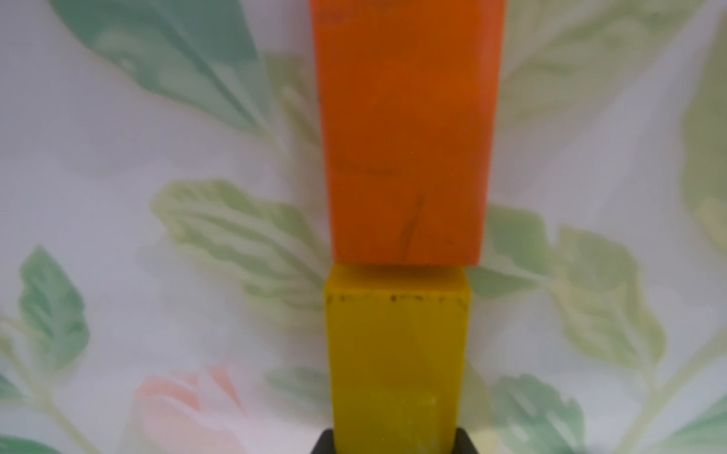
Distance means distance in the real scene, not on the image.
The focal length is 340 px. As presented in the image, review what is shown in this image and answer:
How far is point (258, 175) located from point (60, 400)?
10.0cm

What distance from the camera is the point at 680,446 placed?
3.56 inches

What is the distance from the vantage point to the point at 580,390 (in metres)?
0.09

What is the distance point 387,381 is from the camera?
0.07 metres

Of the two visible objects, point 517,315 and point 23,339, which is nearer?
point 517,315

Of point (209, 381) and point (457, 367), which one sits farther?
point (209, 381)

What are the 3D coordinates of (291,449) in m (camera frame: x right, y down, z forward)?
(-0.022, 0.066, 0.106)

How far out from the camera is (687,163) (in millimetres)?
64

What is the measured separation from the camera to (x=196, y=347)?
0.10 m

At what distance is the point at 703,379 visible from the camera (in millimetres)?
82

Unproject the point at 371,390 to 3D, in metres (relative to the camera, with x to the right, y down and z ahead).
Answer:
(0.002, 0.034, 0.073)

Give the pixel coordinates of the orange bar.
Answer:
[404,90]

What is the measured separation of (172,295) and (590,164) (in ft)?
0.34

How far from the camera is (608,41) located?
0.195 feet

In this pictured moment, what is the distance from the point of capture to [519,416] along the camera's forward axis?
0.304 feet

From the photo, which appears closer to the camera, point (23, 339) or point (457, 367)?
point (457, 367)

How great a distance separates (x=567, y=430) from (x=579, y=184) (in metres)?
0.07

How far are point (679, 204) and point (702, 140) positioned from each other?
0.01 metres

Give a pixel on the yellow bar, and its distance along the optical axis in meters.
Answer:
(396,392), 0.073 meters
